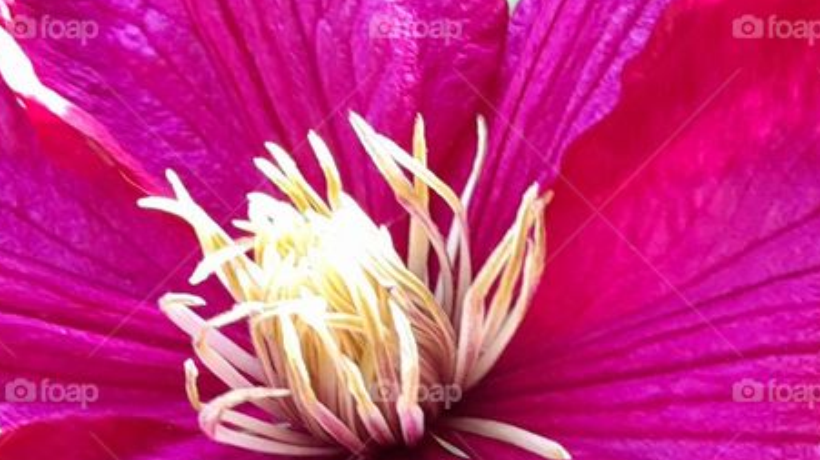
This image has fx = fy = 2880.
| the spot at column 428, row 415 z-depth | 11.1 inches. |
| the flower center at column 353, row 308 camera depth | 10.7 inches. |
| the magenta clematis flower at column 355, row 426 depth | 10.9 inches. |
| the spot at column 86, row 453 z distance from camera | 10.8 inches. |
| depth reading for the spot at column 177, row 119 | 11.2 inches. |
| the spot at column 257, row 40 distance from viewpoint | 11.0 inches. |
